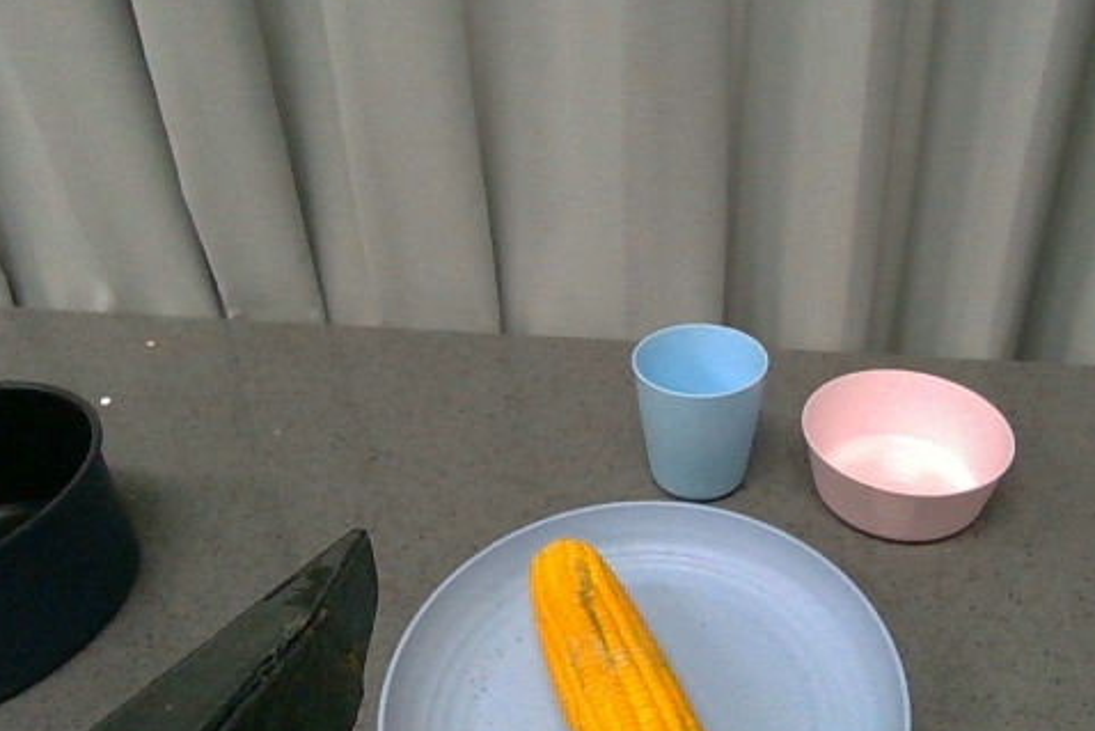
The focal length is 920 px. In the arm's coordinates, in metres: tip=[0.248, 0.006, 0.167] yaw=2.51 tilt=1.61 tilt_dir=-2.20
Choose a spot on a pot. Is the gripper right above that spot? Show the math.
Pot: pixel (5, 546)
Spot straight below the gripper: below the image
Error right in the image: about -0.300 m
Error up in the image: about 0.228 m
Image right, in the arm's axes = (cos(yaw), sin(yaw)) = (cos(2.51), sin(2.51)) = (-0.807, 0.590)
Image up, in the arm's axes = (-sin(yaw), cos(yaw)) = (-0.590, -0.807)
Move = error right * image right + error up * image up = -0.300 * (-0.807, 0.590) + 0.228 * (-0.590, -0.807) = (0.108, -0.361) m
Target = tip + move = (0.248, 0.006) + (0.108, -0.361) = (0.356, -0.355) m
Distance to move = sqrt(0.108^2 + (-0.361)^2) = 0.377 m
Lined up (within 0.02 m)? 0.377 >= 0.02, so no
